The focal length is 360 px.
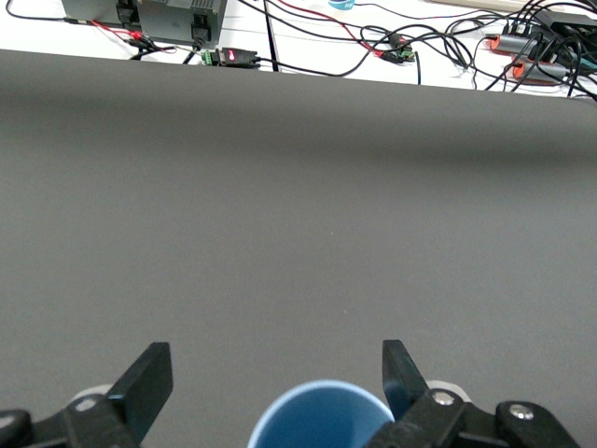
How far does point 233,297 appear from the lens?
1.027 feet

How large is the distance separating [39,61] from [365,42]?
1.729ft

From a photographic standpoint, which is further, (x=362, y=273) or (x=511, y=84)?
(x=511, y=84)

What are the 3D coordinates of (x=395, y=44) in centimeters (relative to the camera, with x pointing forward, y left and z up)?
(67.8, -17.8, 34.7)

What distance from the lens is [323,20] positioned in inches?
28.12

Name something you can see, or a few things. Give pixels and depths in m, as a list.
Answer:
- cup (321, 418): 0.182 m

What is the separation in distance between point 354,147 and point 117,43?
1.312 ft

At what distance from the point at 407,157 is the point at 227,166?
23.1cm

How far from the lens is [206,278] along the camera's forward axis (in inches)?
12.60

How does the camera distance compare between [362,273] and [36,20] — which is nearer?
[362,273]

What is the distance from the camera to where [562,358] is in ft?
1.06

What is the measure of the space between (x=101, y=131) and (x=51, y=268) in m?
0.18

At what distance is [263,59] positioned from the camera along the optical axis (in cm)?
57.2

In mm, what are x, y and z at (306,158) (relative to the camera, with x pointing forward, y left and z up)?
(440, -6, 85)

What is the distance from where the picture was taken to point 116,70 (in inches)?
19.39

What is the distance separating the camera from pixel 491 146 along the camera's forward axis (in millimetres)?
518

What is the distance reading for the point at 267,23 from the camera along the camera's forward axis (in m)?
0.67

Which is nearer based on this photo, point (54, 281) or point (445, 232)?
point (54, 281)
